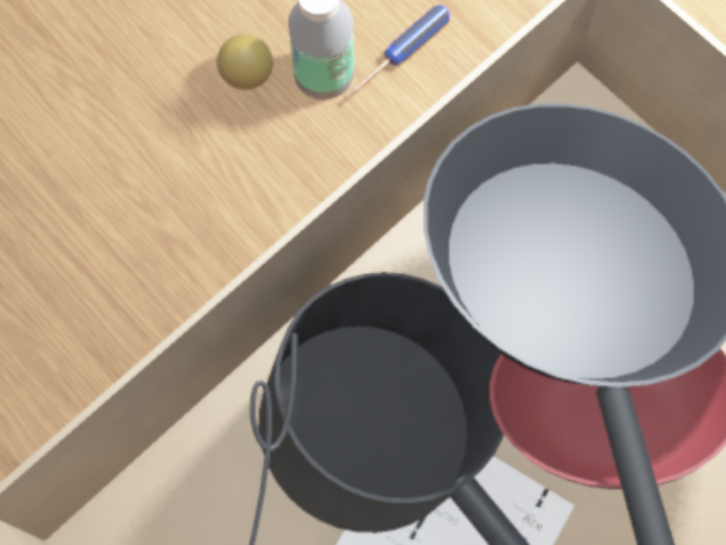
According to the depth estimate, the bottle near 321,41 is 0.976 m from the camera.
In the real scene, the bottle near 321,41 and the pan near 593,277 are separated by 0.288 m, point to point.
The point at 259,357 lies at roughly 0.991 m from the camera.
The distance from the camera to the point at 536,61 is 0.972 m.
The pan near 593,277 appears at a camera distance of 0.892 m.
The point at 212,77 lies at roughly 1.073 m from the camera.
